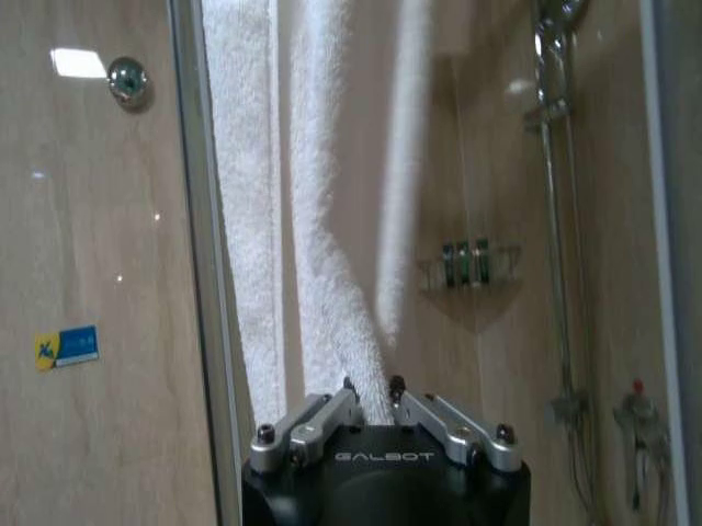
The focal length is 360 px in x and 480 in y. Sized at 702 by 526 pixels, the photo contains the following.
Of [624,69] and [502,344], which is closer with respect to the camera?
[624,69]

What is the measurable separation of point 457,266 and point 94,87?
1.038 metres

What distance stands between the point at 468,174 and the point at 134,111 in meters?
0.972

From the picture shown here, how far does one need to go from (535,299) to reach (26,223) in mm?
1265

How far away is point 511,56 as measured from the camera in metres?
0.974

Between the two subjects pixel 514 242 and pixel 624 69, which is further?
pixel 514 242

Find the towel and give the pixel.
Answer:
(318,241)

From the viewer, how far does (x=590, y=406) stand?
844 millimetres

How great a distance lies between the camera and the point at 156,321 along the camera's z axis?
90.0cm

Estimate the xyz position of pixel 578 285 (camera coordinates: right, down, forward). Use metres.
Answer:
(0.527, 0.036, 0.849)

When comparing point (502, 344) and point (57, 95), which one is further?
point (502, 344)

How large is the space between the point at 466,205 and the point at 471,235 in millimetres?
83

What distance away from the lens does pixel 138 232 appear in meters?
0.892

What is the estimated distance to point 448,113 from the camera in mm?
1189

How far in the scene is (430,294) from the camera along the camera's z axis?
1164mm

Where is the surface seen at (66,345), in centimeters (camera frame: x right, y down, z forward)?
(-68.1, 14.3, 83.7)

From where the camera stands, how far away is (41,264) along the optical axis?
82.4 centimetres

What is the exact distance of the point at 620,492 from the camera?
2.596 ft
